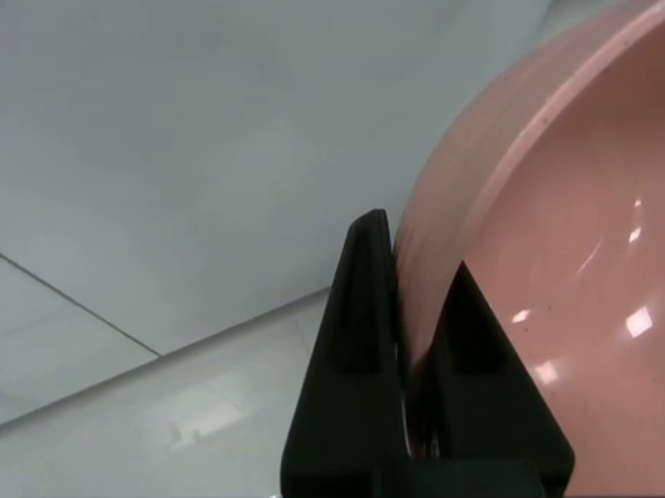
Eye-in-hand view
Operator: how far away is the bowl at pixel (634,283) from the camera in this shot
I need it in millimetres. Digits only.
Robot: 164
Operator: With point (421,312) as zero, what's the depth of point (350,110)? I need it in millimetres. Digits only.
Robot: 223
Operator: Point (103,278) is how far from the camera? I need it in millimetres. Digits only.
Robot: 353
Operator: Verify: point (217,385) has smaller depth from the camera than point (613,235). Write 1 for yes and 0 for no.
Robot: 0
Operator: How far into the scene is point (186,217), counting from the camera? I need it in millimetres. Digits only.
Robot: 334
